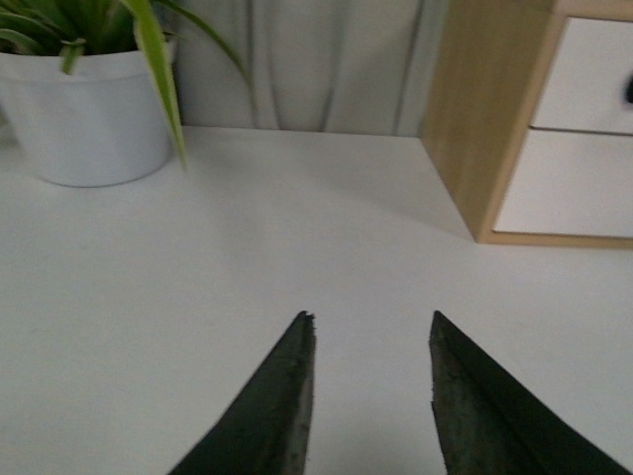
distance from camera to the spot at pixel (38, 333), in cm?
Approximately 29.9 cm
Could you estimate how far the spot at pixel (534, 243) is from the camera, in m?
Approximately 0.422 m
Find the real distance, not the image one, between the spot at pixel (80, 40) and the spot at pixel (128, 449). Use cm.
Approximately 31.5 cm
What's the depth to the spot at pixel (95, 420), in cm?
Approximately 24.8 cm
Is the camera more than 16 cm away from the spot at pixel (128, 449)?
Yes
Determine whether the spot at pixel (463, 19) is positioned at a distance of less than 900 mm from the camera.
Yes
